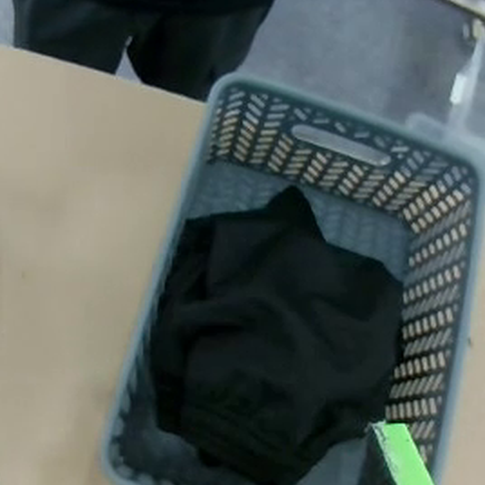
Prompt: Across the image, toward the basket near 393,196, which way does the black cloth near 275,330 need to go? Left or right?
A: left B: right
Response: B: right

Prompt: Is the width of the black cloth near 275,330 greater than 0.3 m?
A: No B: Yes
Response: A: No

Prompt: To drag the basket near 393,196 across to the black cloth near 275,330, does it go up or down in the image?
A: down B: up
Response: A: down

